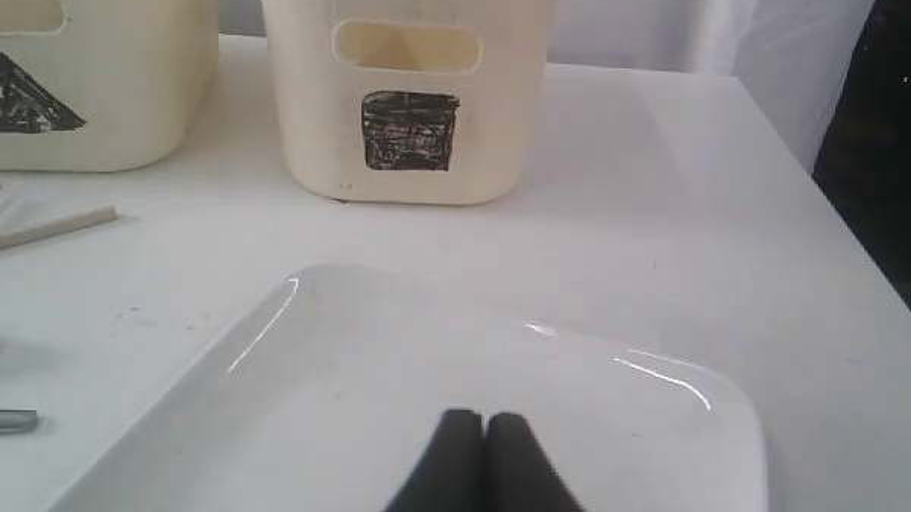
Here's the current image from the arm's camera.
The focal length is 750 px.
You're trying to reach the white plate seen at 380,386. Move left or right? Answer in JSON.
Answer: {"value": "left"}
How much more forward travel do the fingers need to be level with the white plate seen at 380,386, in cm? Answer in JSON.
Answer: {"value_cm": 20.8}
